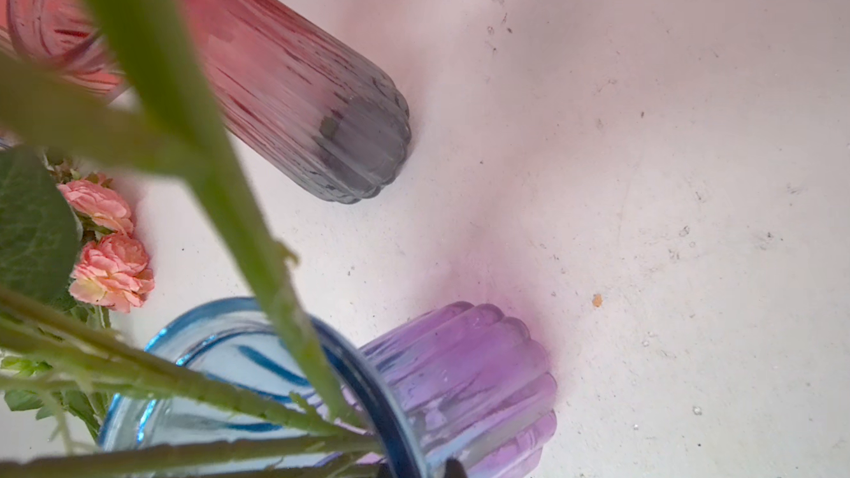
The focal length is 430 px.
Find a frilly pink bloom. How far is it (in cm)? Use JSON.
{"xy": [115, 278], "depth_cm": 40.6}
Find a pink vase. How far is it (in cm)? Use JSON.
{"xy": [314, 105], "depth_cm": 24.5}
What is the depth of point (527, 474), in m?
0.271
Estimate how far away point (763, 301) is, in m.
0.238
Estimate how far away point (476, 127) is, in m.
0.320
